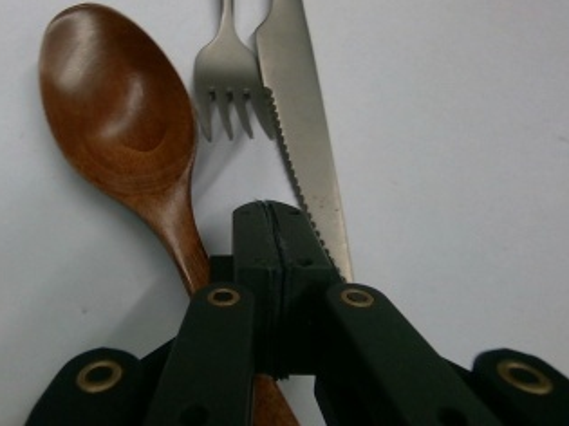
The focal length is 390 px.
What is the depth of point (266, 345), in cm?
8.0
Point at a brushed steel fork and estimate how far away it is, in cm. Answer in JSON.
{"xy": [228, 74], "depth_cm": 13.9}
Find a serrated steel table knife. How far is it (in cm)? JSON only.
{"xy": [306, 129], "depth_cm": 13.5}
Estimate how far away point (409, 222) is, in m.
0.128
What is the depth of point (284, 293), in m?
0.077
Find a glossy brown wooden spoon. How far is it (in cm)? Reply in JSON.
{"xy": [120, 120], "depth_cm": 11.0}
